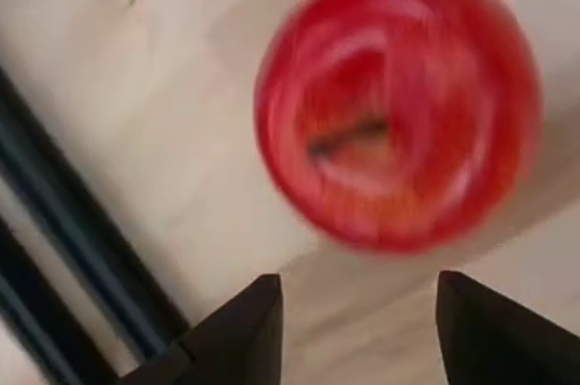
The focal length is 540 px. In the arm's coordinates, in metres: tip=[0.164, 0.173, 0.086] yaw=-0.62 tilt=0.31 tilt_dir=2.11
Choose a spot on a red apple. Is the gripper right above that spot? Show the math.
Red apple: pixel (399, 110)
Going straight down, the gripper lands at: (387, 245)
Gap right in the picture ≈ 0.002 m
Gap up in the picture ≈ 0.036 m
Picture right, in the arm's axes = (cos(yaw), sin(yaw)) = (cos(-0.62), sin(-0.62)) = (0.814, -0.581)
Picture up, in the arm's axes = (-sin(yaw), cos(yaw)) = (0.581, 0.814)
Move = gap right * picture right + gap up * picture up = 0.002 * (0.814, -0.581) + 0.036 * (0.581, 0.814) = (0.023, 0.028) m
Target = tip + move = (0.164, 0.173) + (0.023, 0.028) = (0.187, 0.201) m
Distance to move = sqrt(0.023^2 + 0.028^2) = 0.036 m
Lined up (within 0.02 m)? 0.036 >= 0.02, so no
